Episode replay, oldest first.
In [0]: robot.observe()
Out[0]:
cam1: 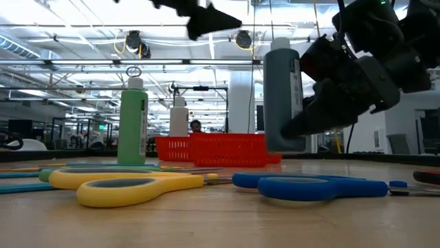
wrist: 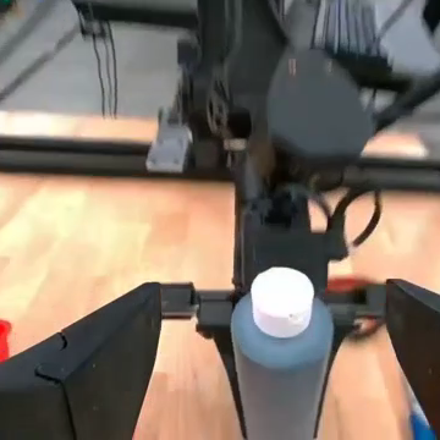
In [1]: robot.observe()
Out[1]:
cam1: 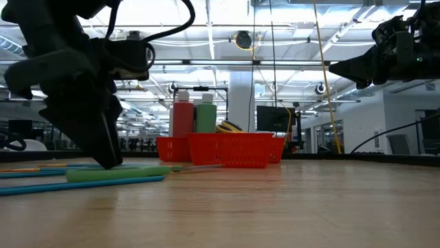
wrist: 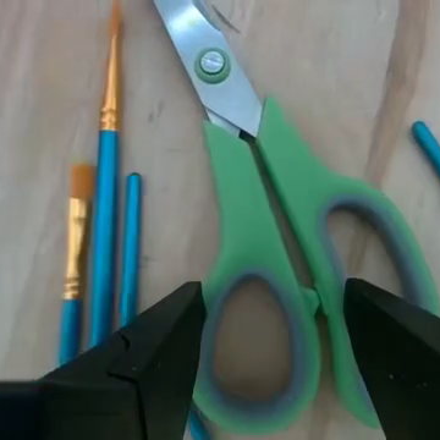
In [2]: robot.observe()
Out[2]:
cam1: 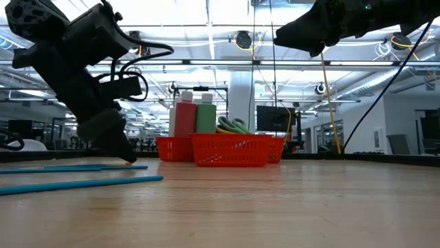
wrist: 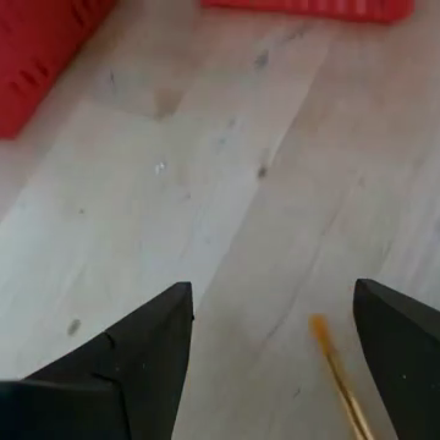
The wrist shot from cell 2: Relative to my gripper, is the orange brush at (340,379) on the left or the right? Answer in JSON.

{"value": "right"}

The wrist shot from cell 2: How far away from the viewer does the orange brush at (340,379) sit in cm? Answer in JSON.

{"value_cm": 11.5}

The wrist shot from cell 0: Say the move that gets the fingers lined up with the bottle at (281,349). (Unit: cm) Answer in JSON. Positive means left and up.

{"left_cm": -1.1, "up_cm": -5.8}

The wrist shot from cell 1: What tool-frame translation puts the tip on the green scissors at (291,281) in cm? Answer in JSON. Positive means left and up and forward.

{"left_cm": -0.6, "up_cm": 0.3, "forward_cm": 0.2}

